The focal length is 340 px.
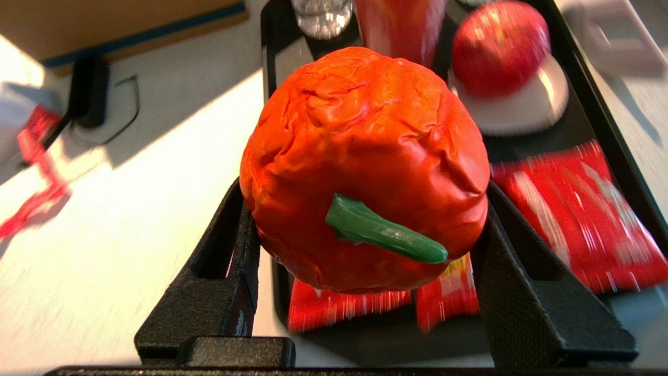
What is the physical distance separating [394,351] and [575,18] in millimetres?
381

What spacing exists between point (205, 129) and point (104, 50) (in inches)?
7.83

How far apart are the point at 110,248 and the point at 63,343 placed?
94 mm

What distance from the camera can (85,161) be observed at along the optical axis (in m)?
0.407

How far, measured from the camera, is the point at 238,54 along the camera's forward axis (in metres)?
0.443

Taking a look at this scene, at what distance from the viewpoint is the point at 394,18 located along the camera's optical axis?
0.251 meters

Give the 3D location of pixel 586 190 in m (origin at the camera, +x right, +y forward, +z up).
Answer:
(0.203, 0.270, -0.003)

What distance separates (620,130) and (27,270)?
607mm

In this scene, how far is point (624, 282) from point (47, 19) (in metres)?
0.634

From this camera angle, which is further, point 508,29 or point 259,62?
point 259,62

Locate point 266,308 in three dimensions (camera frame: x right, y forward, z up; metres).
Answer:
(-0.060, 0.300, -0.108)

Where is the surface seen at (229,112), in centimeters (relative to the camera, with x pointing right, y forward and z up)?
(-12.6, 40.6, 8.9)

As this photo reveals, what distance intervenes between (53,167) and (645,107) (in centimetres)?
63.9

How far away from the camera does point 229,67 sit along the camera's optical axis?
43.5 cm

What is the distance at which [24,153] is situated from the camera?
1.330 feet

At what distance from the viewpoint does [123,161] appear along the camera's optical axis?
398mm

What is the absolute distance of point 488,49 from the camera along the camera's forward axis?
286 millimetres

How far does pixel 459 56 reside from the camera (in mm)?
306

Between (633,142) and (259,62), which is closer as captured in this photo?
(633,142)

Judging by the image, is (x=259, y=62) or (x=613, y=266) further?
(x=259, y=62)

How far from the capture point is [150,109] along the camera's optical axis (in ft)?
1.393
